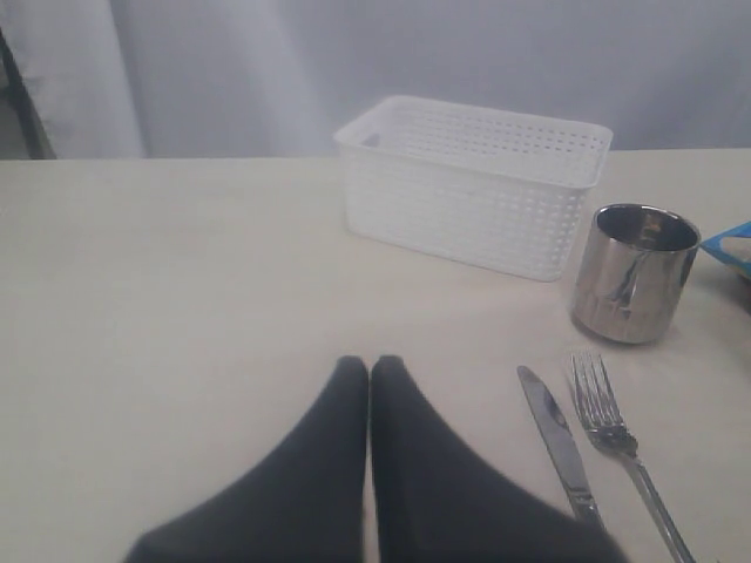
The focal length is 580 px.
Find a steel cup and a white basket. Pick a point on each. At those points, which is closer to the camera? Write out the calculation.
Steel cup: pixel (633, 272), depth ≈ 37.7 cm
White basket: pixel (469, 204), depth ≈ 45.9 cm
Comparison: 37.7 < 45.9
Answer: steel cup
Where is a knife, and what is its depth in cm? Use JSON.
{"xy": [556, 439], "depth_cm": 33.9}
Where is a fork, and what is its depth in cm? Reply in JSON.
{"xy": [616, 439], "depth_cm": 34.0}
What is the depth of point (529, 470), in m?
0.323
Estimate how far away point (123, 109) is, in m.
0.774
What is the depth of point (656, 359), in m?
0.402
